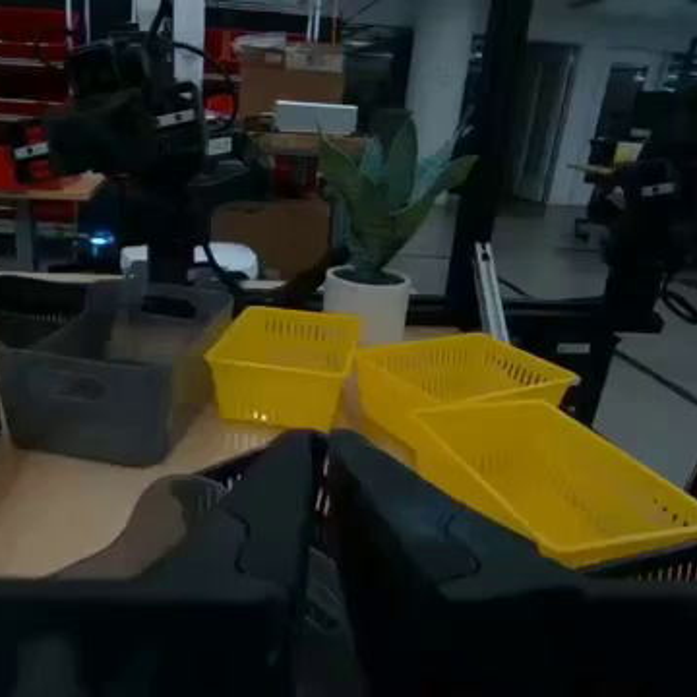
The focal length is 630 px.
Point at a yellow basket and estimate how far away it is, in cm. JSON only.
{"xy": [508, 455], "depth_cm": 47.1}
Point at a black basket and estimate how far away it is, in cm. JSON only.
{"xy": [18, 297], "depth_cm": 74.8}
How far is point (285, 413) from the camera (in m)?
0.501
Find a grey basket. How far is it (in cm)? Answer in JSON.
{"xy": [107, 386], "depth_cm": 43.4}
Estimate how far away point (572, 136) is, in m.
5.011
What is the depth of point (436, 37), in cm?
441.7
